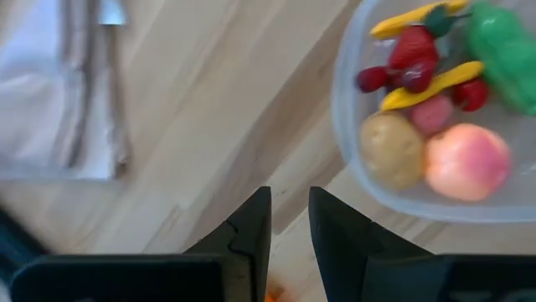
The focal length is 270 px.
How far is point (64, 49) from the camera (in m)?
0.267
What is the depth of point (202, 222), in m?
0.289
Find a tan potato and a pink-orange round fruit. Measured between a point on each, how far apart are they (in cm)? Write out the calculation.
Tan potato: pixel (391, 149), depth ~ 19.6 cm
Pink-orange round fruit: pixel (467, 161), depth ~ 17.9 cm
Gap across the image ~ 4.5 cm
Depth gap = 19.6 - 17.9 = 1.7 cm
Straight-line distance = sqrt(gap across the image**2 + depth gap**2) = sqrt(4.5**2 + 1.7**2) = 4.8 cm
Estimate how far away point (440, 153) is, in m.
0.187
